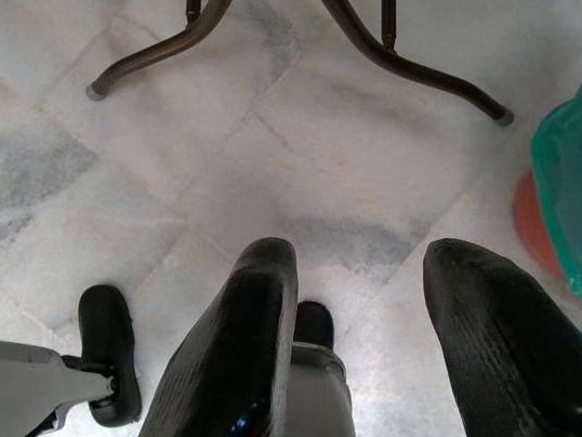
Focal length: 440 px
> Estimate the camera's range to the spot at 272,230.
about 0.638 m
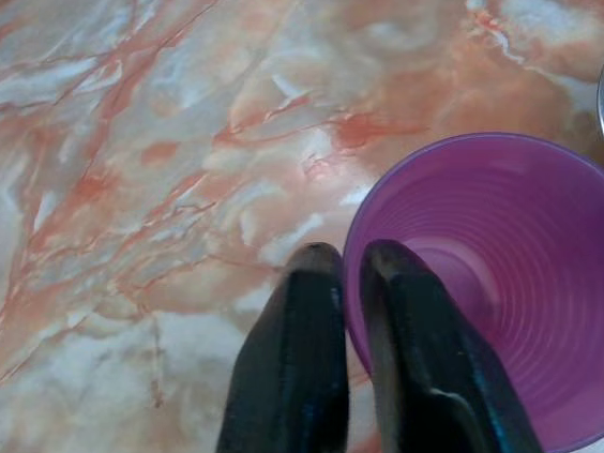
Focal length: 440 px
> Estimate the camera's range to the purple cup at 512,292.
about 0.155 m
